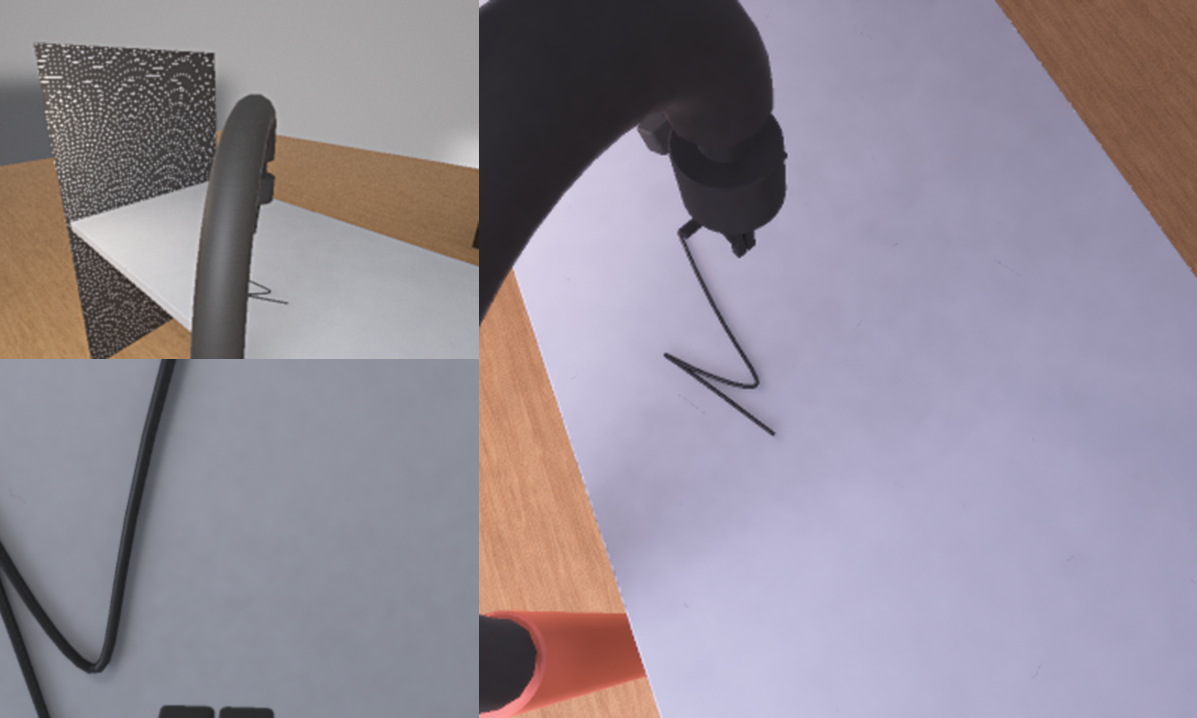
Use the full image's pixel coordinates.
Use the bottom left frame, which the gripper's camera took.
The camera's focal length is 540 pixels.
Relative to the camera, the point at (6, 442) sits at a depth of 204 mm.
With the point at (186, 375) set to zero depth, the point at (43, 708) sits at 60 mm.
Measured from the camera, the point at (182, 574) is 219 mm away.
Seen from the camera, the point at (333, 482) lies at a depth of 198 mm.
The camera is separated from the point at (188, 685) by 241 mm.
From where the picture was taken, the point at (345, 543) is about 207 mm away.
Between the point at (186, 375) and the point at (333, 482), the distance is 64 mm.
